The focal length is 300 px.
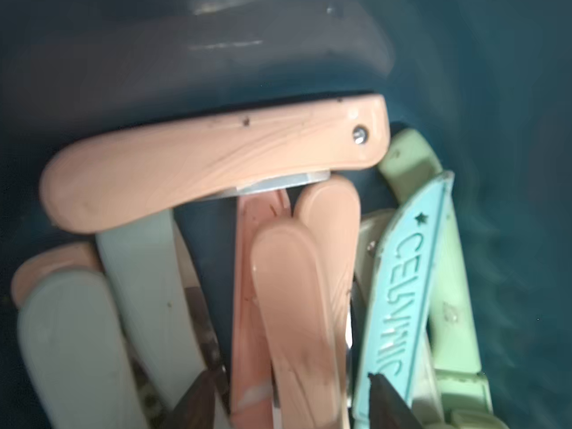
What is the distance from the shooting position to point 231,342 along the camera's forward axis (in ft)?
0.33

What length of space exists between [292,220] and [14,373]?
0.09 metres

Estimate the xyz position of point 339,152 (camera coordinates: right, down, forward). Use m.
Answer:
(0.016, -0.017, 0.091)

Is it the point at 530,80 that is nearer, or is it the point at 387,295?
the point at 530,80

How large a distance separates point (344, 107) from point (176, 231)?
0.200 ft

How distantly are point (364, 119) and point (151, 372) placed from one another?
9.5cm

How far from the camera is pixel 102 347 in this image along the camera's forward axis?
0.264ft

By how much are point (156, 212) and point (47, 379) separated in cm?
4.9

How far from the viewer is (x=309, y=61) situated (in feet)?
0.28

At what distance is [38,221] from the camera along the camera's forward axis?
8.5cm

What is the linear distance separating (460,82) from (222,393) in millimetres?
113

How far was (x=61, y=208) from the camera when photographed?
0.249 feet

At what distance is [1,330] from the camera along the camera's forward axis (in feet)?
0.27

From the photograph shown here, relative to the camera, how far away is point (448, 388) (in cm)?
10.6

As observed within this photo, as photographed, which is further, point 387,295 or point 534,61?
point 387,295

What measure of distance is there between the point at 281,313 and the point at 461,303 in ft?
0.21

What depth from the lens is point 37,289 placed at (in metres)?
0.08

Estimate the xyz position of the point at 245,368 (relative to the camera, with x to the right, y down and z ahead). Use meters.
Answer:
(-0.013, 0.046, 0.094)

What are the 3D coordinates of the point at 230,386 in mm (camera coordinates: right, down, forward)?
(-18, 53, 96)

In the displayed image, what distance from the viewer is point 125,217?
0.08 meters
